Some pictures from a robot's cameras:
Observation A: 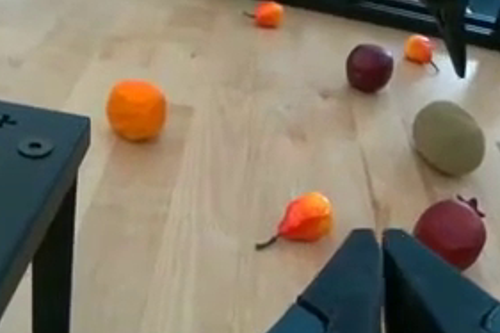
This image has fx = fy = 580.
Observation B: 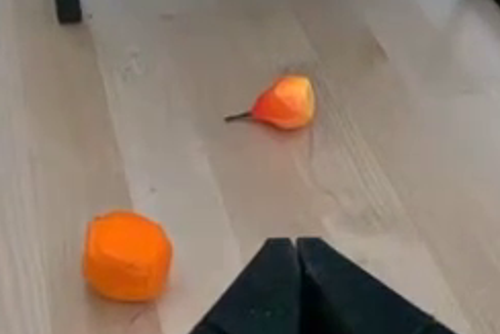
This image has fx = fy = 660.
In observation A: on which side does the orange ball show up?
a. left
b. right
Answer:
a.
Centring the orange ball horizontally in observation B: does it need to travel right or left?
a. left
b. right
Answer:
b.
